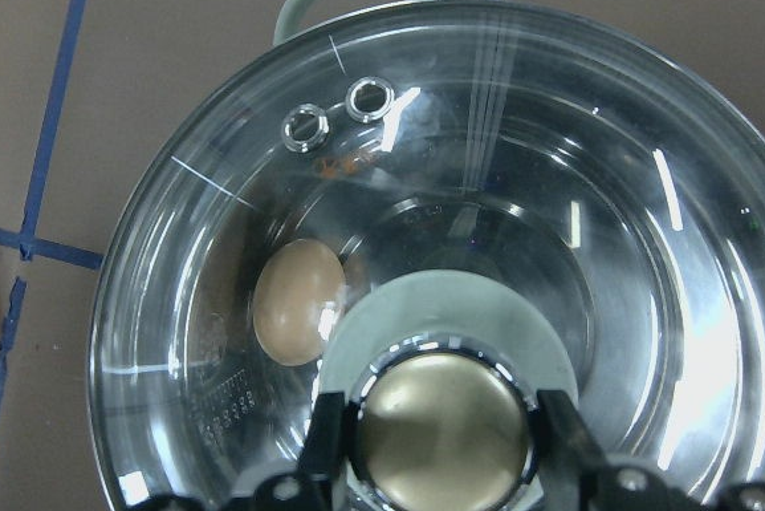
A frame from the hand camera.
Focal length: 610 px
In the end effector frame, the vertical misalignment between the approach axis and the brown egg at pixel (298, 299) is 0.7 centimeters up.
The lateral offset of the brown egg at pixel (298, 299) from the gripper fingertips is 5.4 centimeters left.
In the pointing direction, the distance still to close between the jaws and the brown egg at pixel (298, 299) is 10.7 centimeters.
